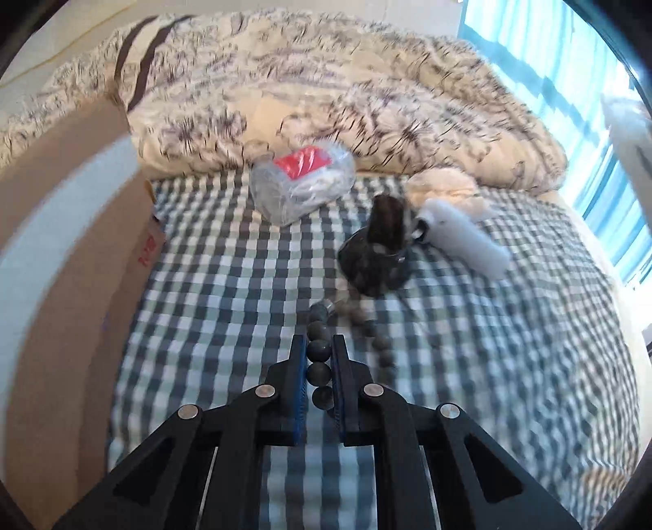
**What depth would a depth sensor at the camera report for pixel column 509, row 328?**
6.5 in

**How far into the scene is pixel column 329, row 74, counting from the camera?**
11.9 in

**How far away from the viewer does pixel column 472, row 208 sit?**
8.5 in

**Which of pixel column 392, row 333 and pixel column 240, row 69 is the camera farther from?**
Pixel column 240, row 69

**quick q: pixel column 398, row 110 under 4 in from the cam?**
No

